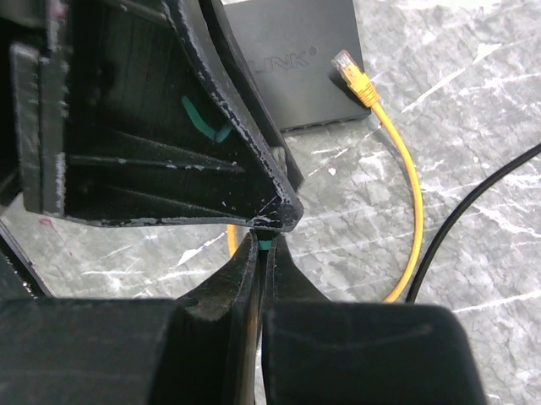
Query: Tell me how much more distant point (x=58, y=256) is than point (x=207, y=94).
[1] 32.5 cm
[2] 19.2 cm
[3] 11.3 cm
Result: [2]
